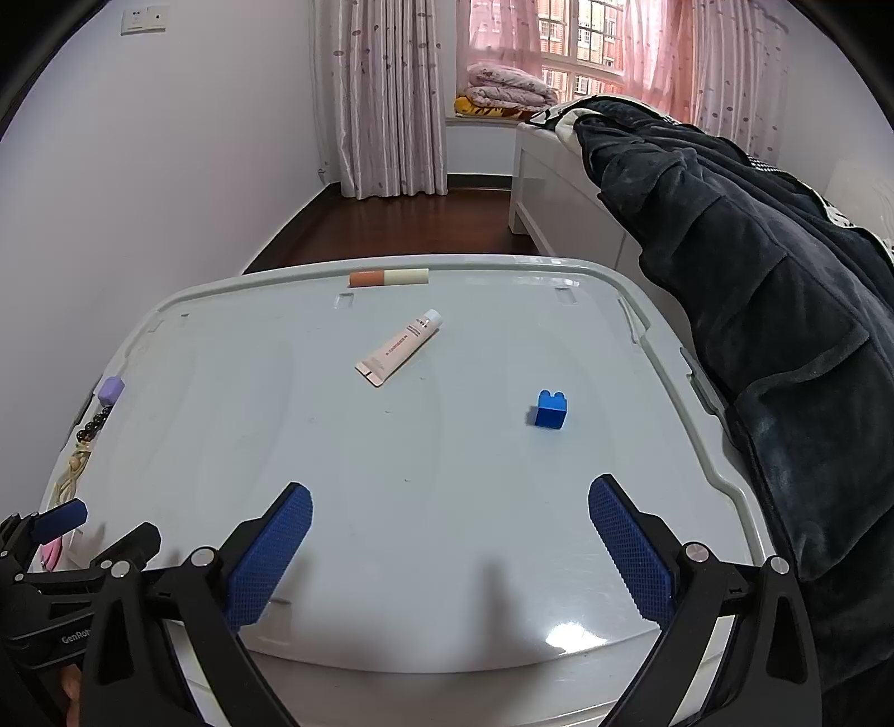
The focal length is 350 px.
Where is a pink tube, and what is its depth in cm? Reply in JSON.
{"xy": [398, 348], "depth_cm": 27.2}
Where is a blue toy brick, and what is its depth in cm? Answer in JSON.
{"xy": [551, 410], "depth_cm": 22.2}
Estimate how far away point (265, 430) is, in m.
0.229
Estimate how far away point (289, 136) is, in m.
1.086
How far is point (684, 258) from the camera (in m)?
0.300
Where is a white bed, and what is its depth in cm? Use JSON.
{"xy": [559, 190], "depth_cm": 73.7}
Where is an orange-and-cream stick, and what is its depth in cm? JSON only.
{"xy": [389, 277], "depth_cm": 34.1}
